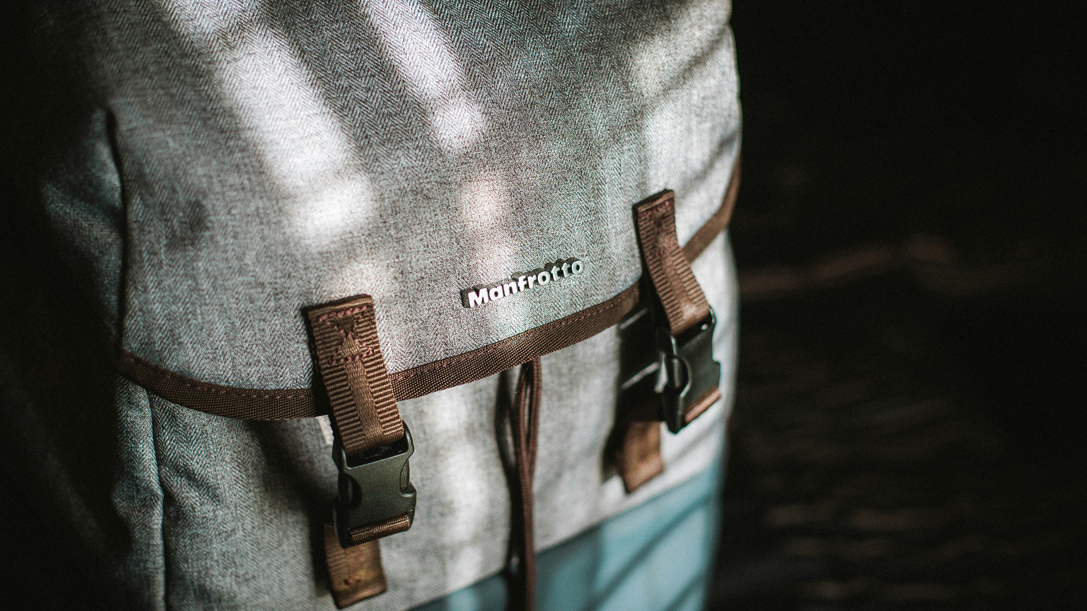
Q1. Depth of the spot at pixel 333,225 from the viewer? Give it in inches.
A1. 11.8 in

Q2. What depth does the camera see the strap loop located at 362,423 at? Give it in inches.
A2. 12.2 in

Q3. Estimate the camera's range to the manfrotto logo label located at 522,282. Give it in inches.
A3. 13.2 in

